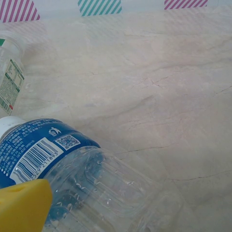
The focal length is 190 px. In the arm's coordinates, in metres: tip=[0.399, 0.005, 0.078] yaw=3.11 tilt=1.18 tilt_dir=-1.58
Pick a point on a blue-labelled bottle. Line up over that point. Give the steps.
Blue-labelled bottle: at (62, 164)
Where the gripper would land: (150, 220)
Offset right in the picture: about -0.051 m
Offset up in the picture: about 0.018 m
Picture right, in the arm's axes = (cos(yaw), sin(yaw)) = (cos(3.11), sin(3.11)) = (-1.000, 0.032)
Picture up, in the arm's axes = (-sin(yaw), cos(yaw)) = (-0.032, -1.000)
Move = offset right * picture right + offset up * picture up = -0.051 * (-1.000, 0.032) + 0.018 * (-0.032, -1.000) = (0.050, -0.020) m
Target = tip + move = (0.399, 0.005) + (0.050, -0.020) = (0.449, -0.015) m
Distance to move = sqrt(0.050^2 + (-0.020)^2) = 0.054 m
Lined up already (within 0.02 m)? 0.054 >= 0.02, so no
